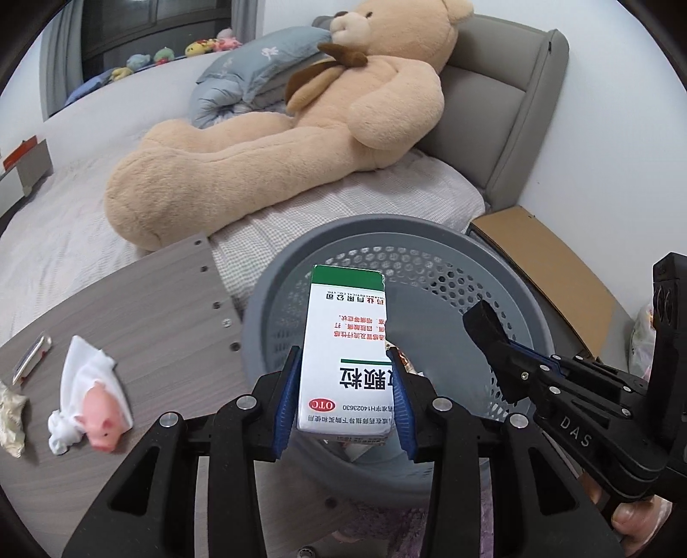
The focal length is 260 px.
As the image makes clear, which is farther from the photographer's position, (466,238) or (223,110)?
(223,110)

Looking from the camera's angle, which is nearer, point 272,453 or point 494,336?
point 272,453

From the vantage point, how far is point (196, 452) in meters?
0.061

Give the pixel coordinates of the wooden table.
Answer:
(150,300)

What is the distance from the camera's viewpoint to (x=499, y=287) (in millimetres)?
246

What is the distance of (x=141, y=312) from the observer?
0.636ft

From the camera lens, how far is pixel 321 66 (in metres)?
0.540

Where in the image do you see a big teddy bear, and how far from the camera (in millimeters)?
[257, 142], 428 millimeters

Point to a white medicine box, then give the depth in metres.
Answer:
(343, 356), 0.103 metres

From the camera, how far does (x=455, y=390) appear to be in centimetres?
31.0

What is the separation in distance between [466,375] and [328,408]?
26.7 centimetres

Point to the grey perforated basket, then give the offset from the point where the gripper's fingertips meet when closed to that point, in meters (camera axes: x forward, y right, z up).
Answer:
(279, 274), offset (0.077, -0.052, 0.045)

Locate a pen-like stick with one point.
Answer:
[30,360]

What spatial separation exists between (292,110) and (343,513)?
31.02 inches

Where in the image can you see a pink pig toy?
(99, 407)

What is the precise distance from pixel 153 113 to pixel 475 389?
1.836 metres

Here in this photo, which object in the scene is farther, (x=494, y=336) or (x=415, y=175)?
(x=415, y=175)

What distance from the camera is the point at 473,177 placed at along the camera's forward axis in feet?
2.327

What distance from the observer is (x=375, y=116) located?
0.411m

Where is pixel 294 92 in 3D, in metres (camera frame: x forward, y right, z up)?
(0.556, -0.134, 0.525)

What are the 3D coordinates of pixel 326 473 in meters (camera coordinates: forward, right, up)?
(0.115, -0.010, -0.100)

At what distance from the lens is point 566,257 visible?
24.06 inches

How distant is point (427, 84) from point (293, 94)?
34.6 cm
